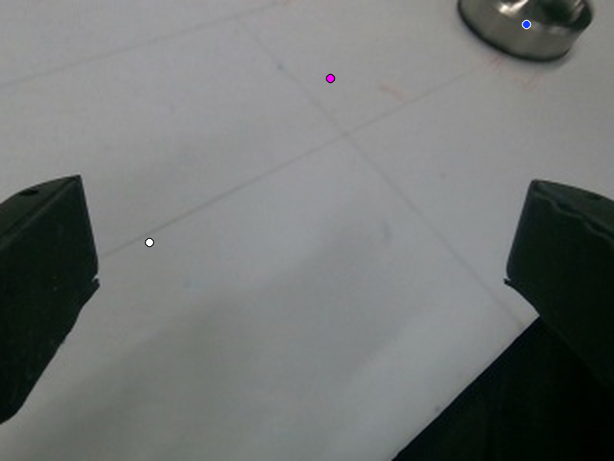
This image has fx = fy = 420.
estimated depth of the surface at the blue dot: 9.3 inches
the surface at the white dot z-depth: 5.7 inches
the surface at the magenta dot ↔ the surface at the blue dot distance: 4.7 inches
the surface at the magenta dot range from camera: 8.2 inches
